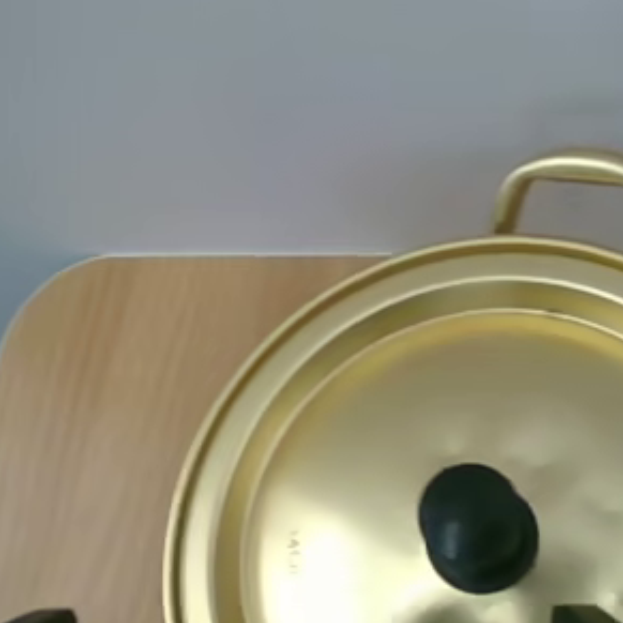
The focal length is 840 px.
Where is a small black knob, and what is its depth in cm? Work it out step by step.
Location: (480, 529)
Edges: (426, 543), (531, 511)
Size in pixels = sqrt((531 - 426)^2 + (543 - 511)^2) = 110 px
Real size: about 2.5 cm
Depth = focal length * real size / size in pixels = 840 * 2.5 / 110 = 19.1 cm
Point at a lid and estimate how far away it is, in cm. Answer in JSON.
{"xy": [365, 583], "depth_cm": 21.0}
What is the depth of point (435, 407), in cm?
22.3
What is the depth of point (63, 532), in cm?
32.6
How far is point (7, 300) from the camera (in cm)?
43.1
